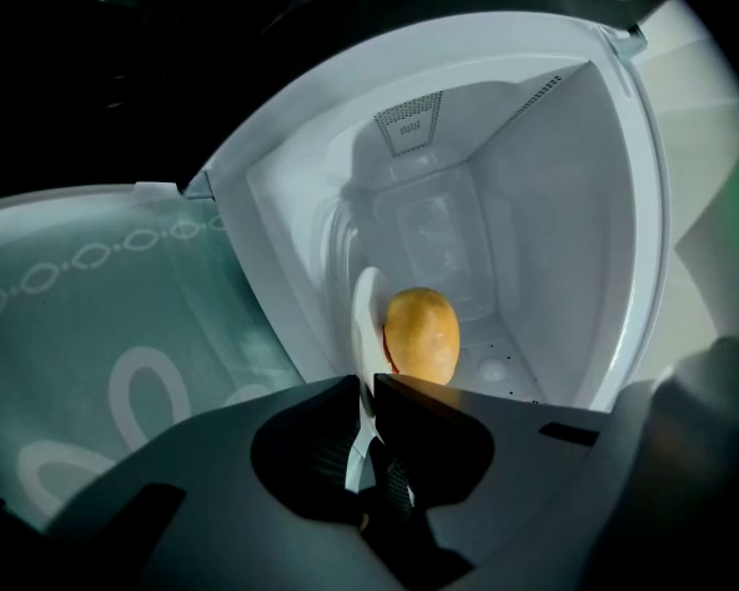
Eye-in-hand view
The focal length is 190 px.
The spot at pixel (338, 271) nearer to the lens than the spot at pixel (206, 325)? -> No
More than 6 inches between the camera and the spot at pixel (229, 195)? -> No
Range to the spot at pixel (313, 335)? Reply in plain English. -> The estimated depth of the spot at pixel (313, 335) from the camera is 4.3 inches.
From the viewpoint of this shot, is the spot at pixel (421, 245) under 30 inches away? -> Yes
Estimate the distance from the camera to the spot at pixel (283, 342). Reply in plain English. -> The range from the camera to the spot at pixel (283, 342) is 4.5 inches.
